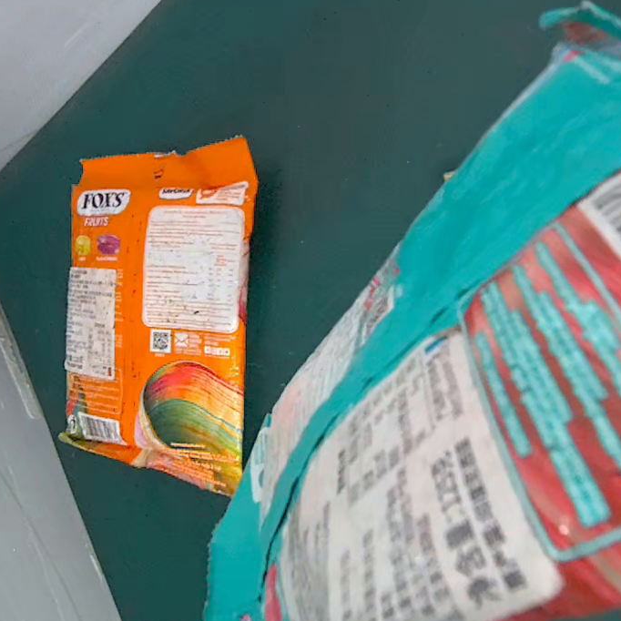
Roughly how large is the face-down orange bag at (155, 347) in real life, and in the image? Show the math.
Actual size ~ 16.5 cm
Edge pixels: (149, 466), (166, 154)
Size in pixels = sqrt((166 - 149)**2 + (466 - 154)**2) = 312 px
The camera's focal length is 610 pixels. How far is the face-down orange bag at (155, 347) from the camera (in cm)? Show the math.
Depth = focal length * actual size / size in pixels = 610 * 16.5 / 312 = 32.3 cm
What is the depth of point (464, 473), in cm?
7.1
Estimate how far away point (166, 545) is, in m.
0.36
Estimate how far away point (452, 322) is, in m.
0.09
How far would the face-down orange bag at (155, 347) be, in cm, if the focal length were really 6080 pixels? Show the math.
Depth = focal length * actual size / size in pixels = 6080 * 16.5 / 312 = 321.5 cm
